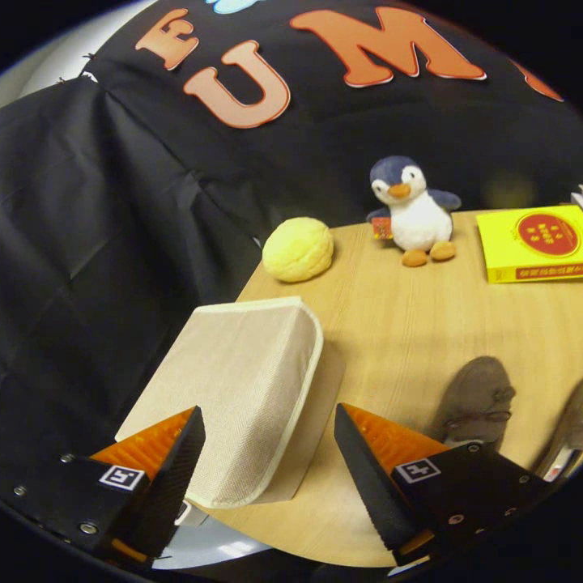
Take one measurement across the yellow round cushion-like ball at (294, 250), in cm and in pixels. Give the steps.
Real span: about 15.7 cm
Edges: (262, 250), (334, 250)
Apparent span = 334 - 262 = 72 px
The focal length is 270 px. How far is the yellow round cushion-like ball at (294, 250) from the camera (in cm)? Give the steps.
Distance from the camera = focal length * real span / apparent span = 270 * 15.7 / 72 = 58.9 cm
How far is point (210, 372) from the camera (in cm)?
28.6
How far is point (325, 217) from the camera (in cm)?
85.9
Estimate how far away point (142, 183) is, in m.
0.833
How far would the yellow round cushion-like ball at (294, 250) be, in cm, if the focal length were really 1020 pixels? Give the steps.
Distance from the camera = focal length * real span / apparent span = 1020 * 15.7 / 72 = 222.4 cm
